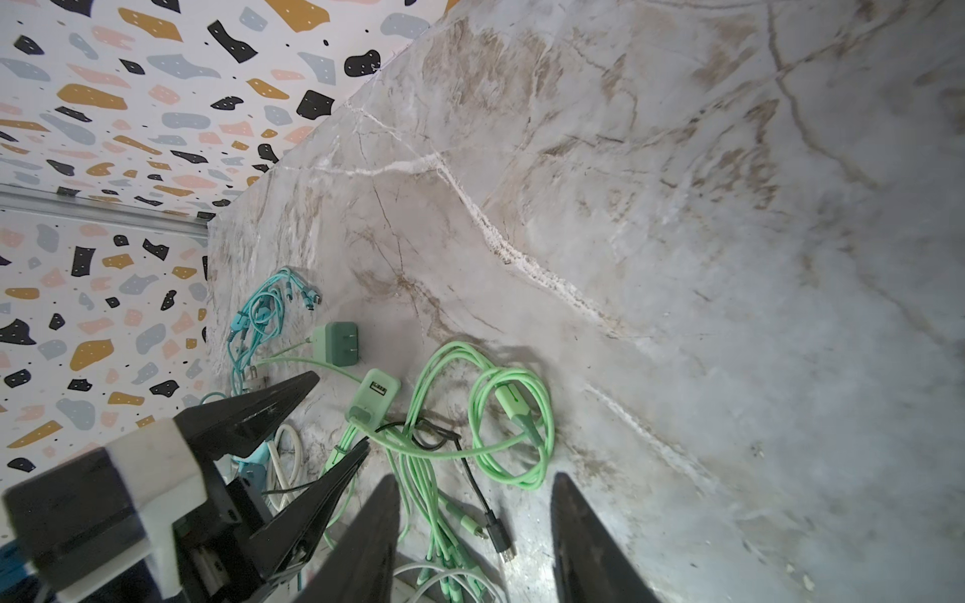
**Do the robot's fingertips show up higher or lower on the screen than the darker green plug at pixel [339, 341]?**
The robot's fingertips are lower in the image.

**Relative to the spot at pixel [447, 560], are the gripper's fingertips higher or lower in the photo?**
In the photo, the gripper's fingertips appear higher than the spot at pixel [447, 560].

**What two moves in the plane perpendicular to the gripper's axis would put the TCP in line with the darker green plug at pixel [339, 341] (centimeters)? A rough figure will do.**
Go 13 cm to the left and 9 cm down.

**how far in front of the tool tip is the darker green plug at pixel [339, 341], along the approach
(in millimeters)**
Roughly 211 mm ahead of the tips.

